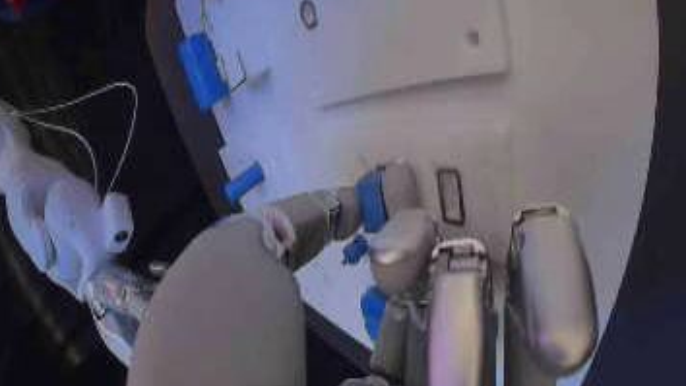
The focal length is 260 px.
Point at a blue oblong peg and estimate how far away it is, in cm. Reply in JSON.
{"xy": [198, 55], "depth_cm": 19.5}
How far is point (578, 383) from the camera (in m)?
0.113
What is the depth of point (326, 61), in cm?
12.3
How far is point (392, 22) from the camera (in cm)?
9.0
